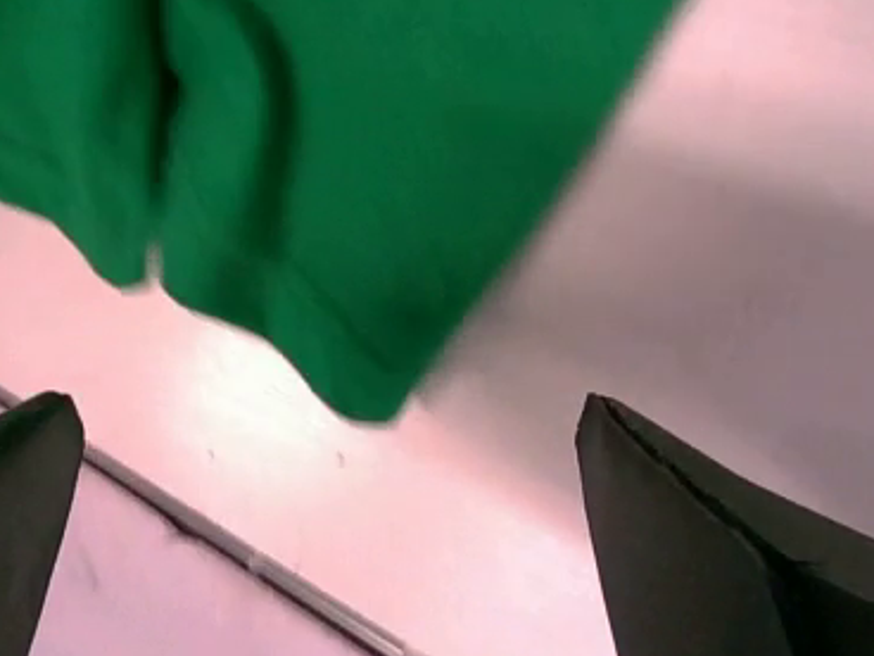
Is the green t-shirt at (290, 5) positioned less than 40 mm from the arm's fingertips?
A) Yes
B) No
B)

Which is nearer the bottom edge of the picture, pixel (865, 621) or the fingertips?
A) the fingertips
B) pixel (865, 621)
B)

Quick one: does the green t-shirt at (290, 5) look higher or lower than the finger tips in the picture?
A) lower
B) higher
B)

